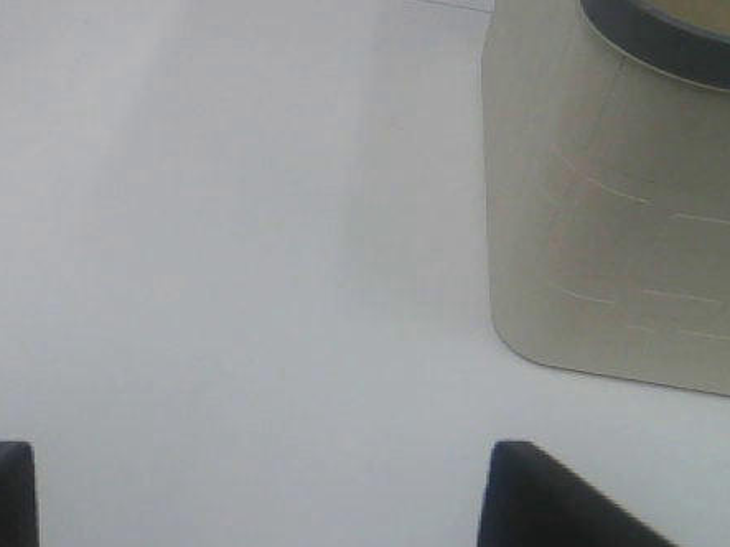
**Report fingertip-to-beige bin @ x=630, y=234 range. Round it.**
11 inches

